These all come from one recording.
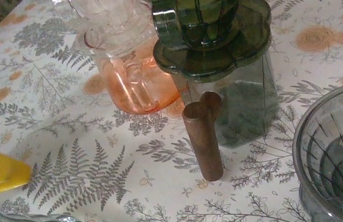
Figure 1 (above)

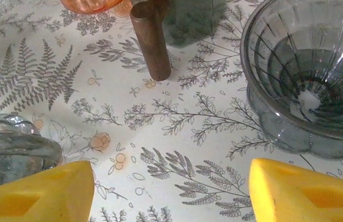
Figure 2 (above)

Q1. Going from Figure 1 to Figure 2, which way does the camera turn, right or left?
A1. right

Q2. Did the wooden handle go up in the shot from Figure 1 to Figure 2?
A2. yes

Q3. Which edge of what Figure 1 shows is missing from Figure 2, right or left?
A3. left

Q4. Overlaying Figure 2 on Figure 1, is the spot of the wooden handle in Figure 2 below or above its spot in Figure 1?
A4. above

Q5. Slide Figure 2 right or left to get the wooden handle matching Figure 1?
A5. right

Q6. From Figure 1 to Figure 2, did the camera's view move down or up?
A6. down

